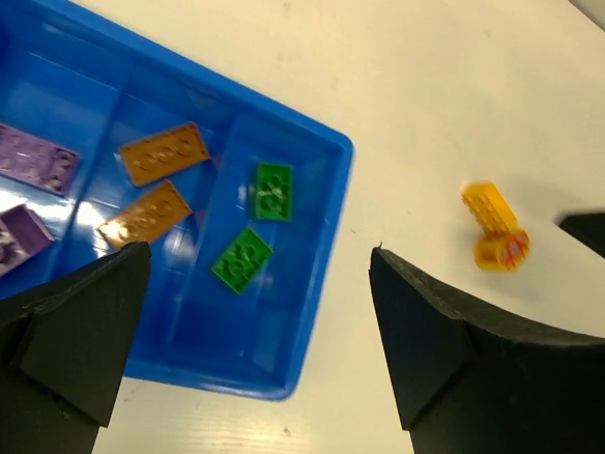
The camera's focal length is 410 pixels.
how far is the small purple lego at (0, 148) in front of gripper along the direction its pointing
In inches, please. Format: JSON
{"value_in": 5}
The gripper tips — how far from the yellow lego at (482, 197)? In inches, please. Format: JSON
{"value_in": 16}
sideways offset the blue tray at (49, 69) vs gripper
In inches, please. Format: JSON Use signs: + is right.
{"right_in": -6}
